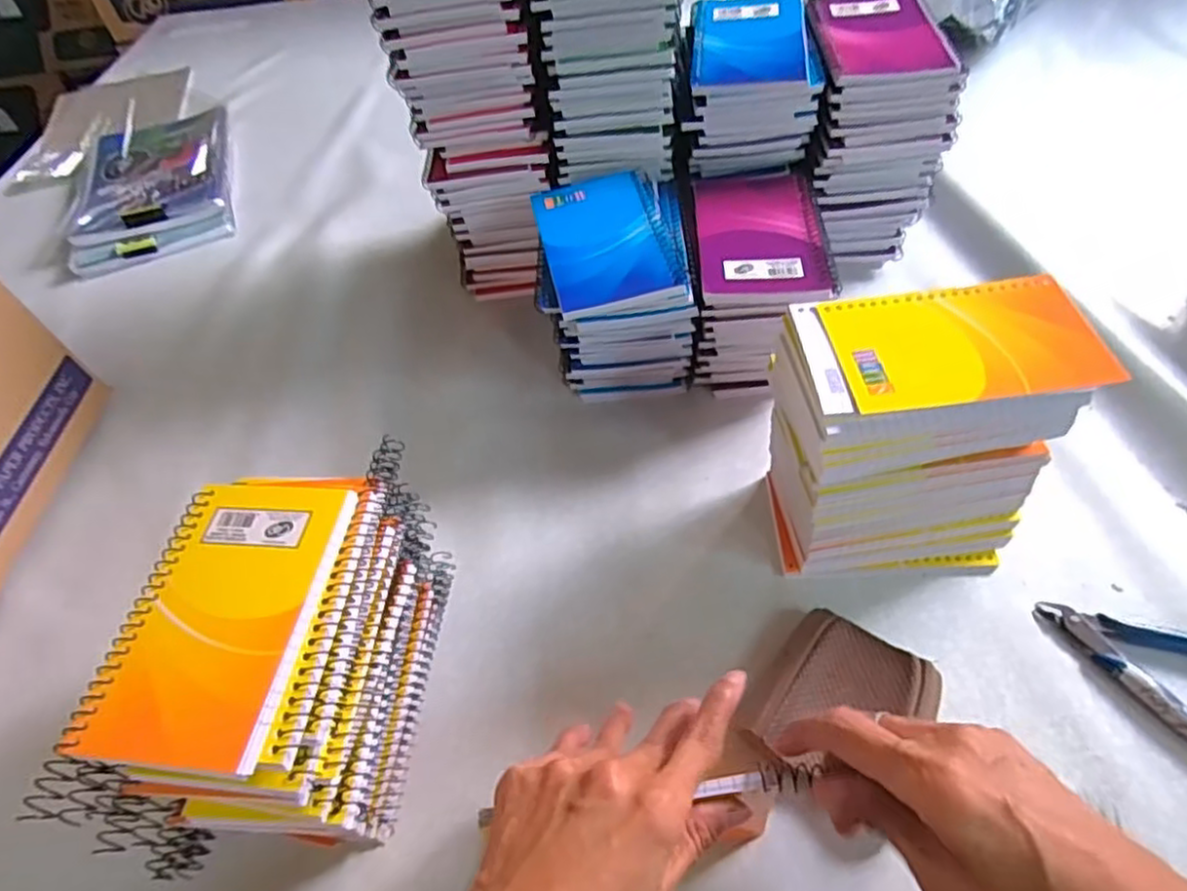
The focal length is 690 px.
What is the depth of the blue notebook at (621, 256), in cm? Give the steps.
Opposite edges: (596, 178), (628, 313)
Actual size ≈ 9.5 cm
Size in pixels = √((628 - 596)² + (313 - 178)²) = 139 px
Distance = focal length · actual size / size in pixels = 690 · 9.5 / 139 = 47.2 cm
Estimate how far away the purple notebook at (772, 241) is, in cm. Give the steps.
Opposite edges: (695, 241), (825, 241)
Actual size ≈ 9.2 cm
Size in pixels = 825 - 695 = 130 px
Distance = focal length · actual size / size in pixels = 690 · 9.2 / 130 = 48.8 cm
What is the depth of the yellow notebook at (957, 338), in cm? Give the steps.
Opposite edges: (806, 364), (1094, 329)
Actual size ≈ 14.9 cm
Size in pixels = √((1094 - 806)² + (364 - 329)²) = 290 px
Distance = focal length · actual size / size in pixels = 690 · 14.9 / 290 = 35.5 cm
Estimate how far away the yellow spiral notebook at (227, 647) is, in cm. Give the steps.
Opposite edges: (274, 481), (160, 771)
Actual size ≈ 14.0 cm
Size in pixels = √((274 - 160)² + (771 - 481)²) = 312 px
Distance = focal length · actual size / size in pixels = 690 · 14.0 / 312 = 31.0 cm
